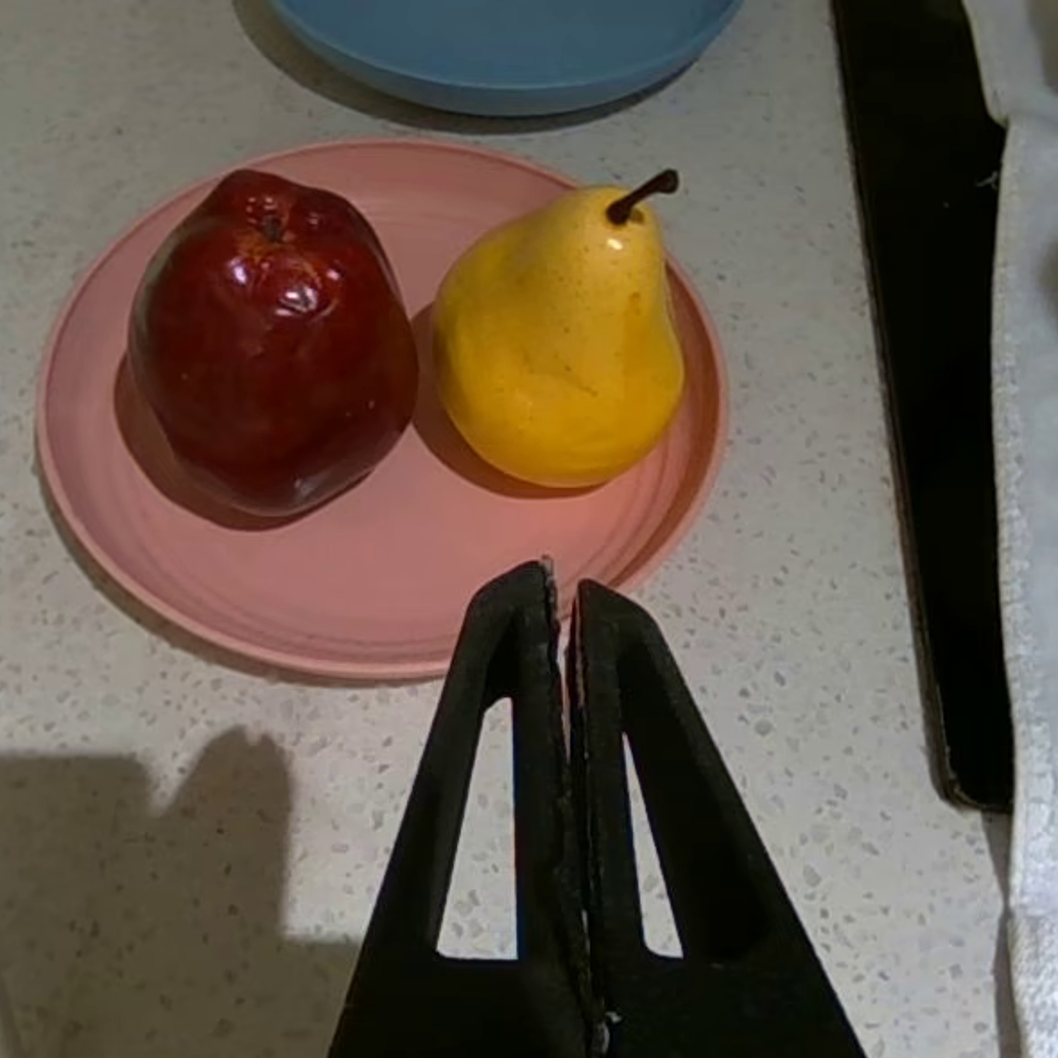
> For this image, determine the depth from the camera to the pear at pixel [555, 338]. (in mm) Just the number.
291
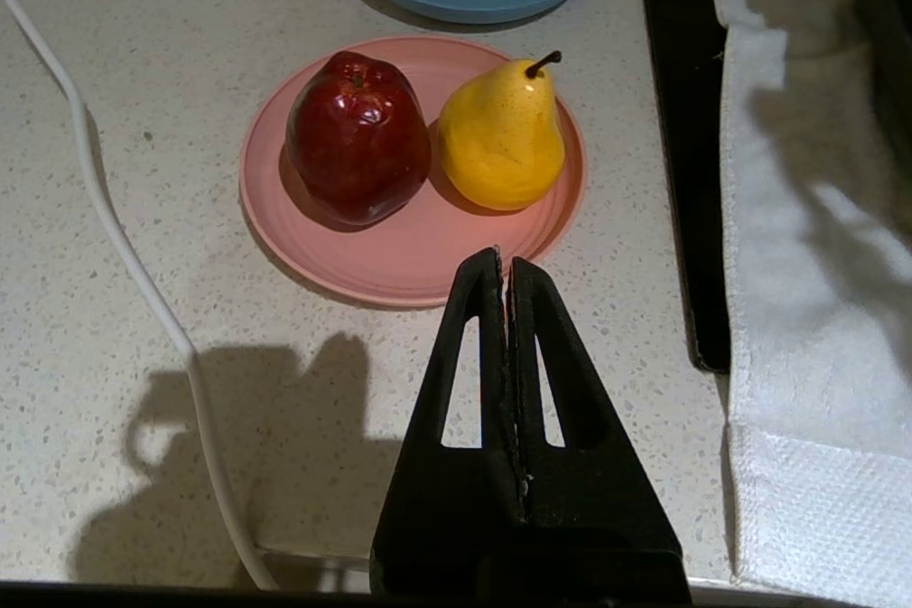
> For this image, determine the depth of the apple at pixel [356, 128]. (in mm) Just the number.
272
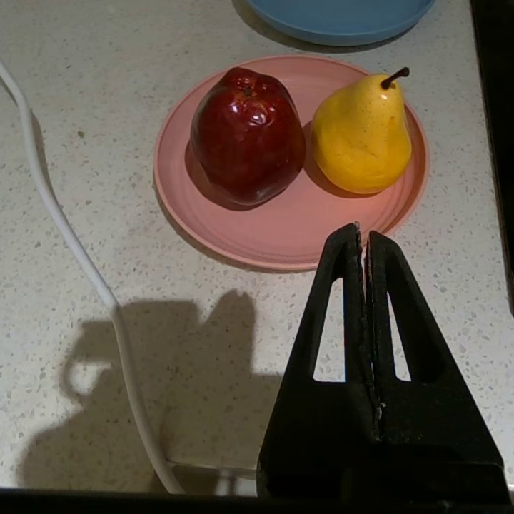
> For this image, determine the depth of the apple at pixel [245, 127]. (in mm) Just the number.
271
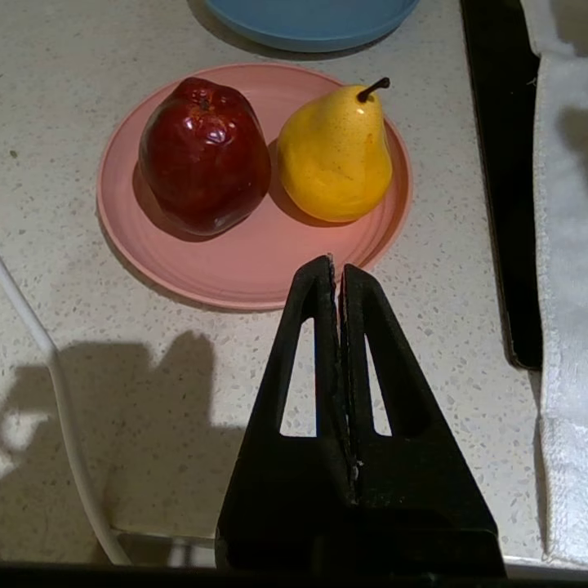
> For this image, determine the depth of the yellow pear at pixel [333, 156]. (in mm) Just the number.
292
